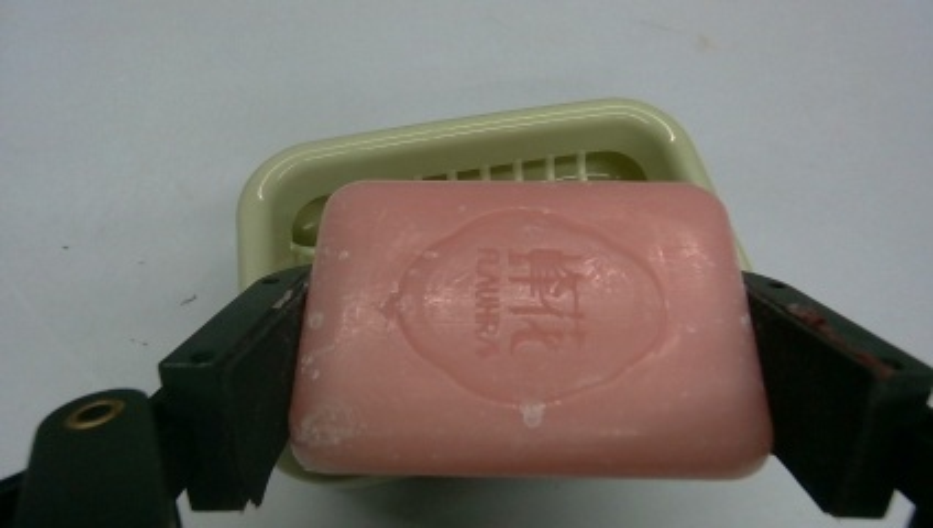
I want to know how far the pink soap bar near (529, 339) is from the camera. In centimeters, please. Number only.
6.9
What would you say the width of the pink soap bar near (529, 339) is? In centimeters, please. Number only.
4.5
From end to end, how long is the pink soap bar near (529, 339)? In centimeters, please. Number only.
6.9
